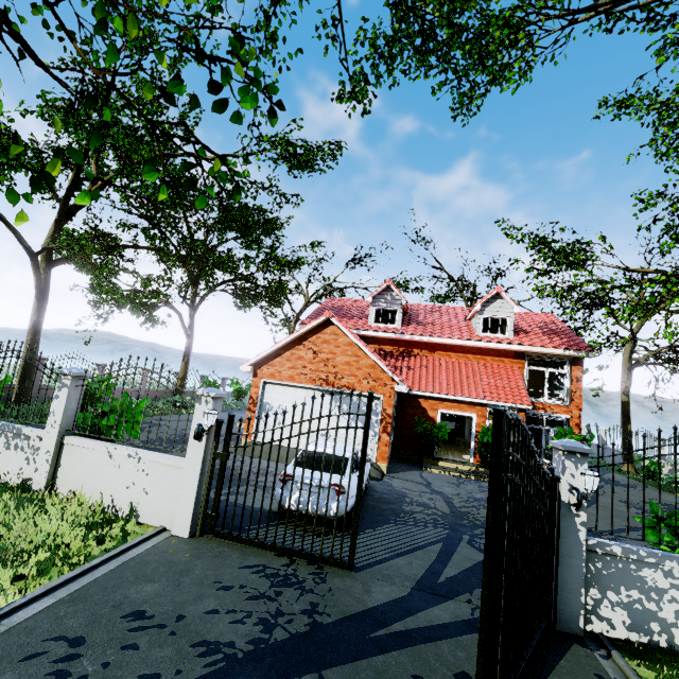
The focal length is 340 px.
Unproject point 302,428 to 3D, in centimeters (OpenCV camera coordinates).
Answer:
(-149, 361, 1384)

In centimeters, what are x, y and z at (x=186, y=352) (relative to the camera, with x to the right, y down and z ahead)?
(-1098, 95, 2431)

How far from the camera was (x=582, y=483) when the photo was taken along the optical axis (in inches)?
199

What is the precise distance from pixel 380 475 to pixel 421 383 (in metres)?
6.27

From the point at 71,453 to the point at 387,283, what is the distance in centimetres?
1628

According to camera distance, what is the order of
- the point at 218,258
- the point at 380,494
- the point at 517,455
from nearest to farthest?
the point at 517,455, the point at 380,494, the point at 218,258

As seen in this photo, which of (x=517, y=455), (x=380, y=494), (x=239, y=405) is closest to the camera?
(x=517, y=455)

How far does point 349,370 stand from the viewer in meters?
13.7

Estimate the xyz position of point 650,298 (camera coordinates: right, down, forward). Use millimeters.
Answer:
(7796, -1023, 8500)

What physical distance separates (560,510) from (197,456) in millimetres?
6009

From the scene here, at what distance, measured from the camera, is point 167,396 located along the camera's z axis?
24.4 metres

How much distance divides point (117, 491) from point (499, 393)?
15.4 meters

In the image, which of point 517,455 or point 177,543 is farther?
point 177,543

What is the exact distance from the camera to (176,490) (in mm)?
6316

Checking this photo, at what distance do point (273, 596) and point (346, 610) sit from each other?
3.34ft

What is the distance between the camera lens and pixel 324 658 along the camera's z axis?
3729 mm

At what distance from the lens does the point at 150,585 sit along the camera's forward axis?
459 centimetres

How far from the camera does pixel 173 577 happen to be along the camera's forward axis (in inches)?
189

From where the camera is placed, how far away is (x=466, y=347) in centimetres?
1873

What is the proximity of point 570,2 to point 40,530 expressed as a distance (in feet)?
47.4

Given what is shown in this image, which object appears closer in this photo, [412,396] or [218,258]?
[412,396]

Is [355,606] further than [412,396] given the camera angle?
No

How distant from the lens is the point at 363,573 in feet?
18.3
